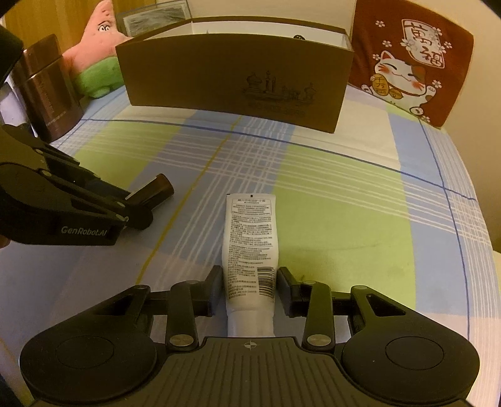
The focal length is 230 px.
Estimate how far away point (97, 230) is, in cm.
10.6
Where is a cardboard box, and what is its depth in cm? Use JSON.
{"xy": [232, 78], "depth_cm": 26.0}
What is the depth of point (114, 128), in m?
0.30
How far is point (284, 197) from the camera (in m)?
0.22
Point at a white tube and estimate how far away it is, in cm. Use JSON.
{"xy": [250, 238], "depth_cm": 16.2}
